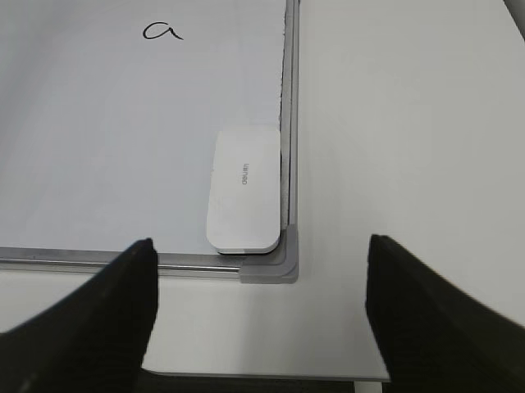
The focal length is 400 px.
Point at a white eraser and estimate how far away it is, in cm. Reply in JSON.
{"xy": [243, 223], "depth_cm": 33.0}
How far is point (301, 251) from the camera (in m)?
0.35
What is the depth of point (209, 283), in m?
0.34
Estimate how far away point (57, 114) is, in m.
0.45
